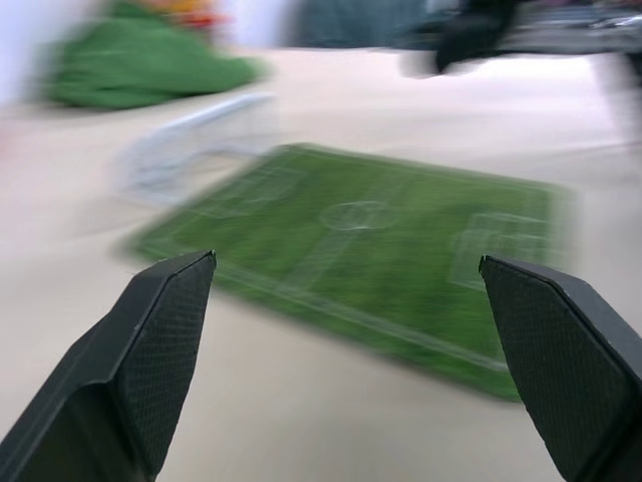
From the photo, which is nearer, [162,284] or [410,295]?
[162,284]

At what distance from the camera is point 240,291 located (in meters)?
0.208

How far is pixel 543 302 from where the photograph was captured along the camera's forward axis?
0.243ft

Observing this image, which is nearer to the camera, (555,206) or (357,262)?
(357,262)

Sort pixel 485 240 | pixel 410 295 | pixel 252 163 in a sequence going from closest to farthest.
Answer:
pixel 410 295 → pixel 485 240 → pixel 252 163

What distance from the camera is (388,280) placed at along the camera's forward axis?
0.684 ft

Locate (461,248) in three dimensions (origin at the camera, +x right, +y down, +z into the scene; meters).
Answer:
(0.082, 0.004, 0.231)

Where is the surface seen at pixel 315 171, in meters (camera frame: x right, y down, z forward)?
(-0.005, -0.061, 0.339)

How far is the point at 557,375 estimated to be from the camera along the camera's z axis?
0.070 m

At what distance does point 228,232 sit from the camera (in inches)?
10.09

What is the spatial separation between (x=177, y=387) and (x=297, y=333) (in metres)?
0.110

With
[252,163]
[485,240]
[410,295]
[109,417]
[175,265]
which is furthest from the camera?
[252,163]

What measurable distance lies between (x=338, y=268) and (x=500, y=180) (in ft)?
0.559

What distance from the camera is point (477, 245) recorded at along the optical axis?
0.233 meters

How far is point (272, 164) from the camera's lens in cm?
35.6

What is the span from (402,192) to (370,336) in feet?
0.494

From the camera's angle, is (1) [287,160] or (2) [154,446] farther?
(1) [287,160]

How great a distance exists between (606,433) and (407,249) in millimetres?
175

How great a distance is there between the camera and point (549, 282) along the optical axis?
75 mm

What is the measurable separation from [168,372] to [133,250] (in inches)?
7.90

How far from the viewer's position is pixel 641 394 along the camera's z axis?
0.180 ft

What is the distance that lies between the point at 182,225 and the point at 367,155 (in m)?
0.186

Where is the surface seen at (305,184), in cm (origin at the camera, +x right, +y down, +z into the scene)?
(-1.2, -4.6, 31.6)
